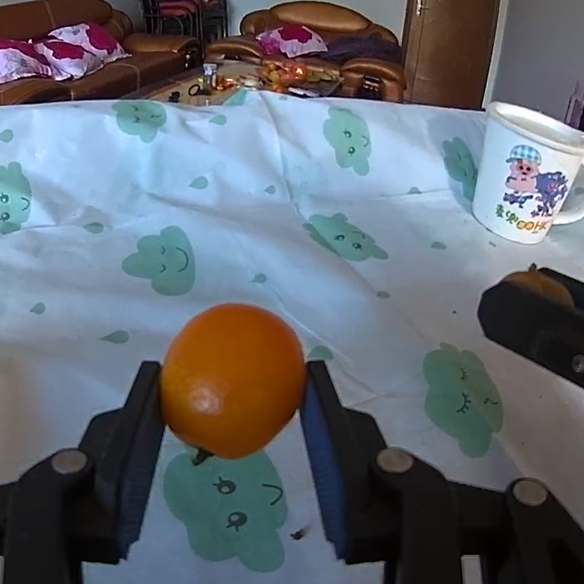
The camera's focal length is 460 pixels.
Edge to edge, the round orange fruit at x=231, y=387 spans 34 mm.
